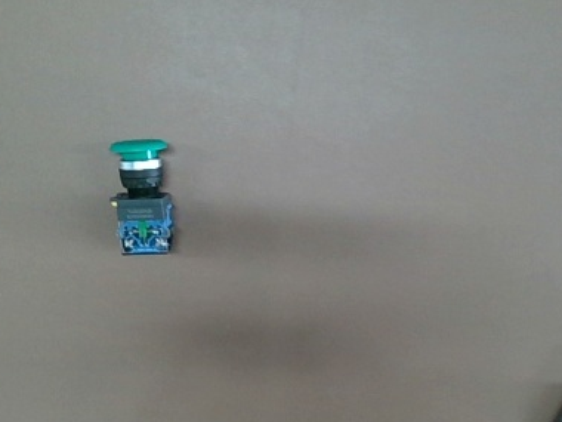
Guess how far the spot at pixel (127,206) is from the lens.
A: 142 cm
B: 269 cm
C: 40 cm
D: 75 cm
C
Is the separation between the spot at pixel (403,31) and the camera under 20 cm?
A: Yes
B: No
B
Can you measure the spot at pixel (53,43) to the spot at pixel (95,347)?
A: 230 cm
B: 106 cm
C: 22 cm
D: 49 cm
C
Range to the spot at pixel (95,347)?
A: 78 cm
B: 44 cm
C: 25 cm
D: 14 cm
B
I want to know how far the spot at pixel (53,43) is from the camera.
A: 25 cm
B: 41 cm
B
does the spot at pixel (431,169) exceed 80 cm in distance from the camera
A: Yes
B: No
B
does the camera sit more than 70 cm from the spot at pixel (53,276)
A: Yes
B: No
B
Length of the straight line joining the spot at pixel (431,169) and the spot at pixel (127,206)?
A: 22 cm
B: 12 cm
A
